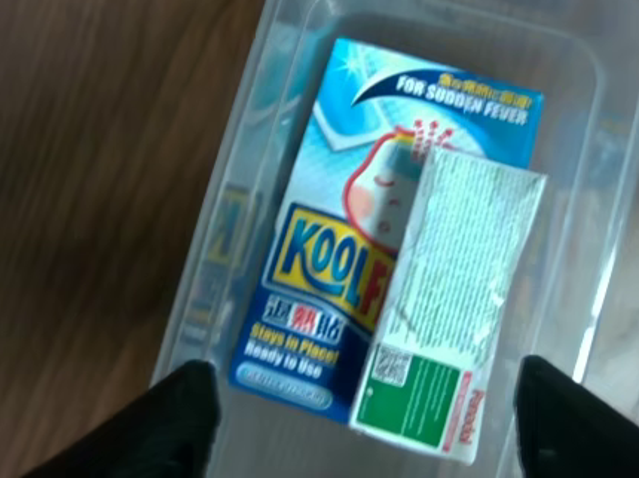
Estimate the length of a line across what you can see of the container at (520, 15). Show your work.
Real span ~ 21.5 cm
Opposite edges: (216, 166), (608, 278)
Apparent span = sqrt((608 - 216)**2 + (278 - 166)**2) = 408 px
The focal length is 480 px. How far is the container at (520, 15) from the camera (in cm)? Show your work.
Depth = focal length * real span / apparent span = 480 * 21.5 / 408 = 25.3 cm
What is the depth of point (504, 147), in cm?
22.5
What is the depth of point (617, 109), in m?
0.254
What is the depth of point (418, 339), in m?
0.194
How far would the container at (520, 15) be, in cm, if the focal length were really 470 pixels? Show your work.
Depth = focal length * real span / apparent span = 470 * 21.5 / 408 = 24.8 cm
